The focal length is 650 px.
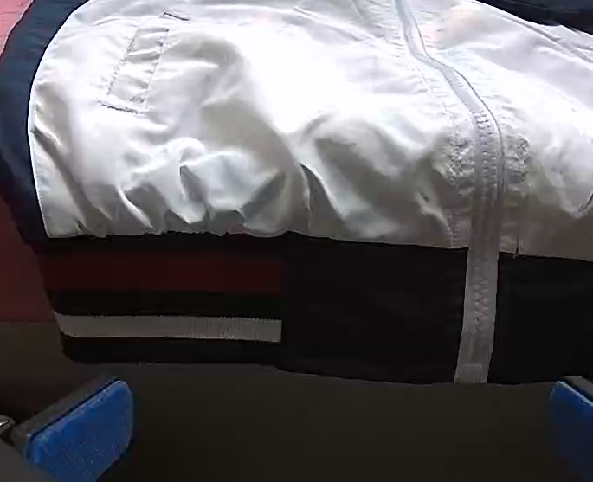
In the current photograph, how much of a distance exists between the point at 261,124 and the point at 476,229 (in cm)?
8.9

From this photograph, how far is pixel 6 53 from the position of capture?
27.4 cm

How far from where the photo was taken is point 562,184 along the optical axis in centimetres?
23.9

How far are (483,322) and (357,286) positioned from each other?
5.1 cm

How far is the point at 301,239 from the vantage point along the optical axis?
0.225 metres

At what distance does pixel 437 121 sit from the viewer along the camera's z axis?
0.245 metres

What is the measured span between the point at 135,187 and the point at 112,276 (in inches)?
1.26

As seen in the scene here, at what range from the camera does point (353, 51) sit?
31.6 centimetres

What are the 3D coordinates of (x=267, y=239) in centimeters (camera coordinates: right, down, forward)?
(-1.0, -0.1, 22.4)

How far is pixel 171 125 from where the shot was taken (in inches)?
9.56

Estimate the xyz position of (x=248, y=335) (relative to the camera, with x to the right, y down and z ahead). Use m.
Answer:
(-0.017, 0.033, 0.225)

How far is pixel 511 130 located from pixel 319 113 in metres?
0.078

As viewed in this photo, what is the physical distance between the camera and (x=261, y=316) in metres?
0.225

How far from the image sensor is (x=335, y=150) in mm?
231

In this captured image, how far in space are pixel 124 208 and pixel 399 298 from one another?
102mm

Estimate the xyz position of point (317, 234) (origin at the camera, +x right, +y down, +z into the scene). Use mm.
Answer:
(7, -2, 225)

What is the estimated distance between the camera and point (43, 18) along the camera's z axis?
0.313 meters

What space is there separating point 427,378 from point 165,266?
0.340 feet
